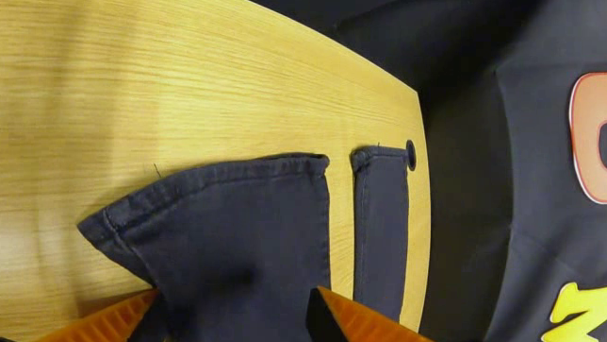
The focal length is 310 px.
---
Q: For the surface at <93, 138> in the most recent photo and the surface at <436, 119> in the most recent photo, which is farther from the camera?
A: surface at <436, 119> in the most recent photo
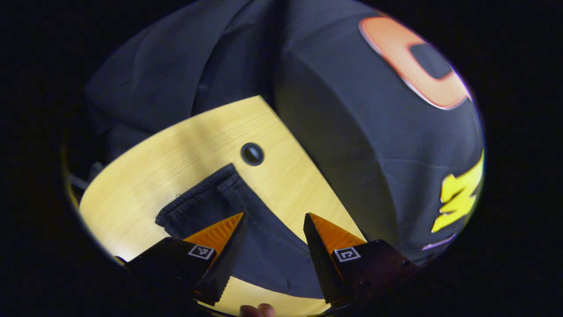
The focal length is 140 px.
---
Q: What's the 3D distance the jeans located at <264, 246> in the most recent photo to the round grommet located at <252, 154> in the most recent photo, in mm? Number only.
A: 260
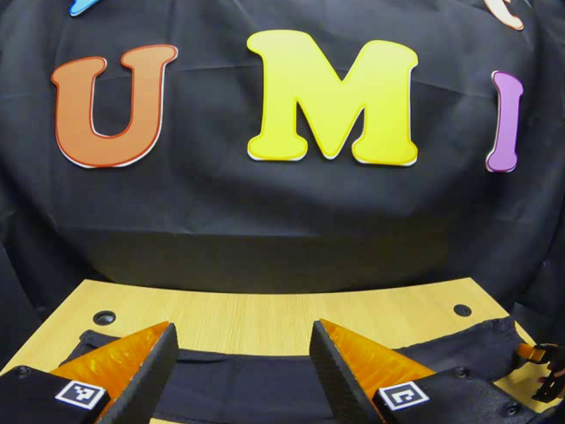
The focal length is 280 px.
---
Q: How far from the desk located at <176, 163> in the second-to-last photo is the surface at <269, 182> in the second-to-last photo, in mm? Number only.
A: 227
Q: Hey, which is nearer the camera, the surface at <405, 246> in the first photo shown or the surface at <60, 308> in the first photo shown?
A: surface at <60, 308> in the first photo shown
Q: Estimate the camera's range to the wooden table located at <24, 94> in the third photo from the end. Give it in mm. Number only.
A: 84
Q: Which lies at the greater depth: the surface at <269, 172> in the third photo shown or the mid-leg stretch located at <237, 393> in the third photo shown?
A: surface at <269, 172> in the third photo shown
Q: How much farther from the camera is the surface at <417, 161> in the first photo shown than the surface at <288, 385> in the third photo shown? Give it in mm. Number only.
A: 193
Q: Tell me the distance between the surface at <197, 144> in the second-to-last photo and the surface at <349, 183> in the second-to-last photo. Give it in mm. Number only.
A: 424
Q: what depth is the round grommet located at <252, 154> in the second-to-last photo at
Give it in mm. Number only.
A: 351
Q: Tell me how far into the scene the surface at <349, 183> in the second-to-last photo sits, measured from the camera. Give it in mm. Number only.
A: 383
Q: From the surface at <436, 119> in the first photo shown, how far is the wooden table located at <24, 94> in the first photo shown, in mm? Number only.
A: 683
